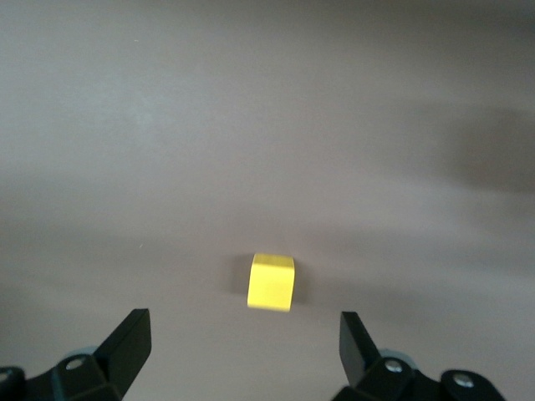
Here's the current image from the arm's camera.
Q1. If the hand keeps moving straight where it points, how far until the fingertips are level with the block?
a) 39 centimetres b) 20 centimetres c) 10 centimetres d) 5 centimetres
A1. b

